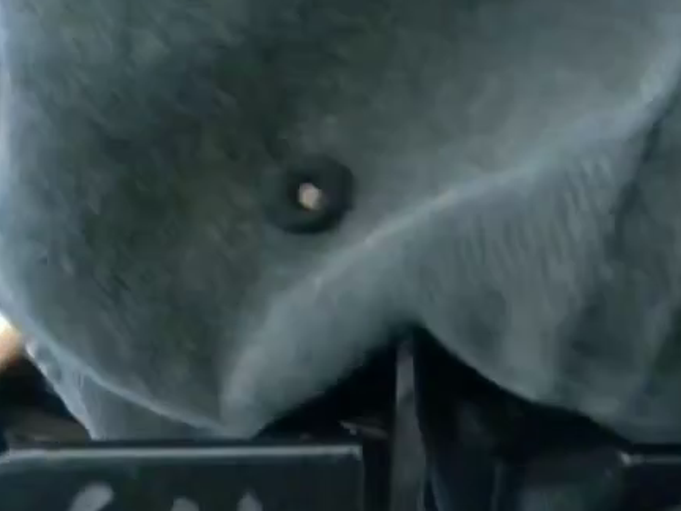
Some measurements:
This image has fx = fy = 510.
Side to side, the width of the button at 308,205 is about 1.4 cm.
